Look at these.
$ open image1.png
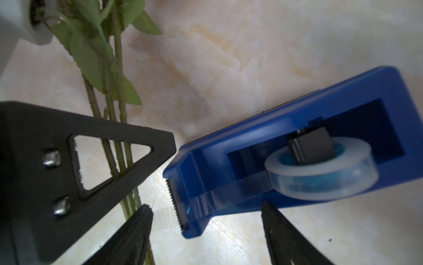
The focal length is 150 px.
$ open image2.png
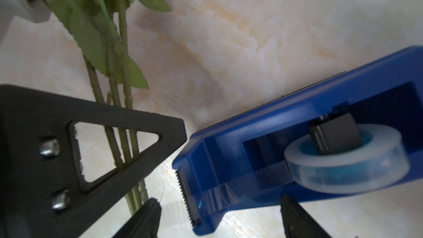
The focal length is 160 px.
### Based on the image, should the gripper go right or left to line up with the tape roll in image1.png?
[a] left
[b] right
b

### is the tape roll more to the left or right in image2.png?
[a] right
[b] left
a

